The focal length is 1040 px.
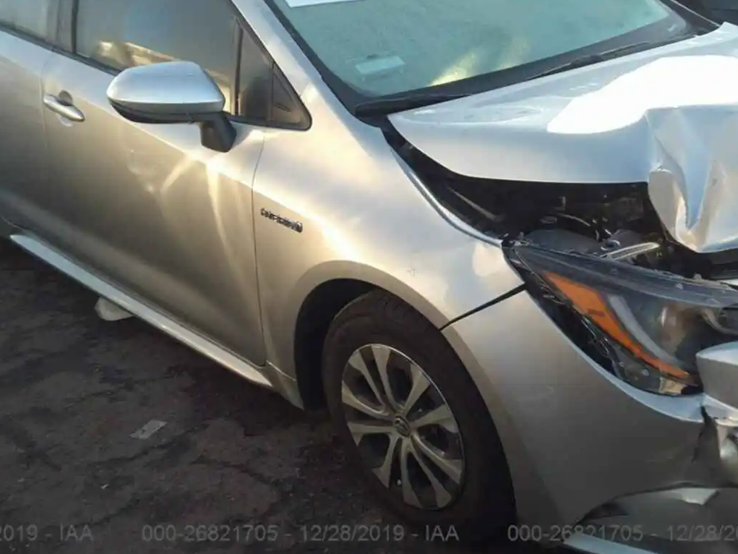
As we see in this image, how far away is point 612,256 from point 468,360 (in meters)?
0.39

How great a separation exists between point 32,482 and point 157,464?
363 millimetres

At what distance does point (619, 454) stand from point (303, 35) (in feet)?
4.60

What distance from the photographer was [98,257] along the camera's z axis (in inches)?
144

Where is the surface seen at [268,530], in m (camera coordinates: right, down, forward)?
(-0.27, 0.70, 2.92)

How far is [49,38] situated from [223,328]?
126 cm

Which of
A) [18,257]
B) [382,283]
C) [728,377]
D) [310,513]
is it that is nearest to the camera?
[728,377]

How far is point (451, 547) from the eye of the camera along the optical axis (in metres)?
2.72

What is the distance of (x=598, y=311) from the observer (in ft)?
7.01

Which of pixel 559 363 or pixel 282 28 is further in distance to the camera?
pixel 282 28

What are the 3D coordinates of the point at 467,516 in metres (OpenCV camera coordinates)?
(0.24, 0.59, 2.56)

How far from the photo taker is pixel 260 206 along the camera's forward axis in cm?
278

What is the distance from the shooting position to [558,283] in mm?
2177

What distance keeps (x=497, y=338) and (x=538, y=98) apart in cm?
74

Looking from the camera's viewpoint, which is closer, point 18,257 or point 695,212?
point 695,212

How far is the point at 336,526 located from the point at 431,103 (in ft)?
3.86

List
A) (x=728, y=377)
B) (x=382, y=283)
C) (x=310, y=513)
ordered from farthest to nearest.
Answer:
(x=310, y=513)
(x=382, y=283)
(x=728, y=377)

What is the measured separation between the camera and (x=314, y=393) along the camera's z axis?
2960 millimetres

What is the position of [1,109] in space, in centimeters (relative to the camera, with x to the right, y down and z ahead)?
(-131, -60, 391)

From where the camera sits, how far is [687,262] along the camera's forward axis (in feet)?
7.22

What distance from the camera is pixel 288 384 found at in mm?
2986

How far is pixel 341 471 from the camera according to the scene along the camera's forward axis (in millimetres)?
3106

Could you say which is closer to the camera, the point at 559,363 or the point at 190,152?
the point at 559,363
